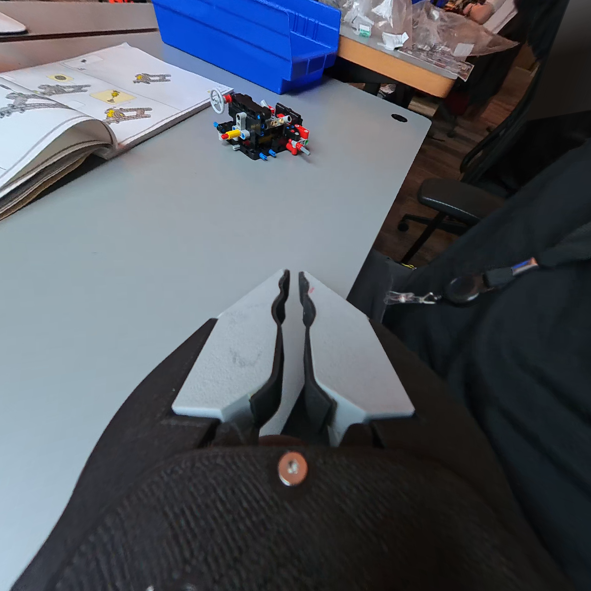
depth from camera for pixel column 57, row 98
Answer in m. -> 0.280 metres
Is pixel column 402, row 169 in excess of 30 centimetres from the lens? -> yes
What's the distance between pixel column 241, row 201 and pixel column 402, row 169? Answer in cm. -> 26.4 centimetres
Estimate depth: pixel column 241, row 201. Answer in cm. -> 25.6 centimetres
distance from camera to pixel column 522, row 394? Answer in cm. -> 15.2 centimetres
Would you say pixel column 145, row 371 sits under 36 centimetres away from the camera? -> yes
